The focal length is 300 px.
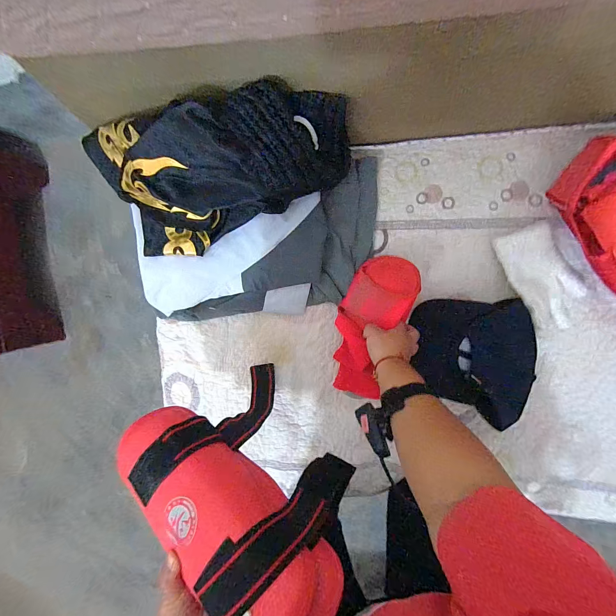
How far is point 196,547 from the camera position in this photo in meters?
0.332

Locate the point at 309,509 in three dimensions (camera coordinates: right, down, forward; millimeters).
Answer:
(2, 244, 368)

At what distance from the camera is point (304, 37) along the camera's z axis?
38.6 centimetres

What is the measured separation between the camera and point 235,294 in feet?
1.838

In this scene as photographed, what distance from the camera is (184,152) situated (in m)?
0.408

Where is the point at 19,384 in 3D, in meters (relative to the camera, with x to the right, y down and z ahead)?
(-1.184, 0.313, 1.247)

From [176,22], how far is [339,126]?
239 millimetres

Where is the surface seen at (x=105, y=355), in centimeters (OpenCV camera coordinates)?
(-80.2, 18.6, 120.0)

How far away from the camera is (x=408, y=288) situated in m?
0.506

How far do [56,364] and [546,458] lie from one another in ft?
5.422

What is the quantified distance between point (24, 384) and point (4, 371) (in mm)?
86

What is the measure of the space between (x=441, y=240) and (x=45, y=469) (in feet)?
5.932

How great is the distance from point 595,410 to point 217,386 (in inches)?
28.80

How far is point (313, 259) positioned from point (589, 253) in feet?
1.424

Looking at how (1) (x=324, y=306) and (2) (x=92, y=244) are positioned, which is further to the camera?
(2) (x=92, y=244)

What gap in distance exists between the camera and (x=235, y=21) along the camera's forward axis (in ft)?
1.127

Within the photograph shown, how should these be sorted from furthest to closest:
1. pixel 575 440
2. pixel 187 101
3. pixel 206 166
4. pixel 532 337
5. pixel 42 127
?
pixel 42 127 > pixel 575 440 > pixel 532 337 > pixel 206 166 > pixel 187 101

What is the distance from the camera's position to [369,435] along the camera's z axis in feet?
1.382

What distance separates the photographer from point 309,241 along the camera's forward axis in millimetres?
554

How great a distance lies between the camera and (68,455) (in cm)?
132.6

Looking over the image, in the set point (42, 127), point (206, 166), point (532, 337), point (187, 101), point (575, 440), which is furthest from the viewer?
point (42, 127)

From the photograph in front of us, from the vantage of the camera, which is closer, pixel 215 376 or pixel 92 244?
pixel 215 376

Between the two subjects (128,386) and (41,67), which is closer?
(41,67)
